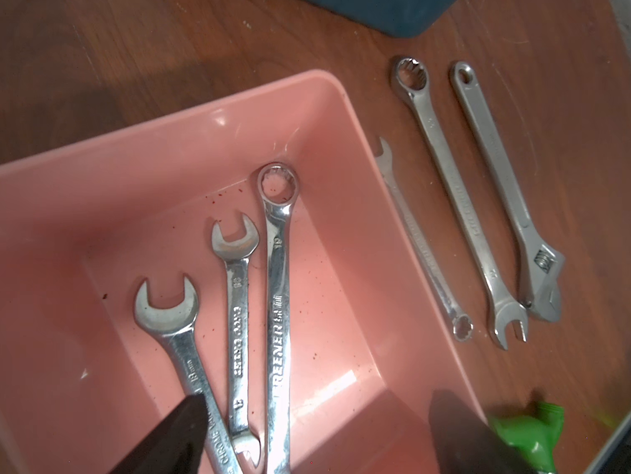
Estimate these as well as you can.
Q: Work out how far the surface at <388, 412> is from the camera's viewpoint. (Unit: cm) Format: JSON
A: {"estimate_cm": 21.4}
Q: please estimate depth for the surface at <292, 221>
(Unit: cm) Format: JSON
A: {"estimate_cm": 20.9}
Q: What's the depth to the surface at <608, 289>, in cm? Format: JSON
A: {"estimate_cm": 32.4}
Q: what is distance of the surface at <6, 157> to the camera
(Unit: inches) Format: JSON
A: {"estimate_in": 6.5}
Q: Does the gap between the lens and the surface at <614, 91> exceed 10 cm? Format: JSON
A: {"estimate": true}
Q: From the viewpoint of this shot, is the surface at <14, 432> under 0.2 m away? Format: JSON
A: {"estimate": true}
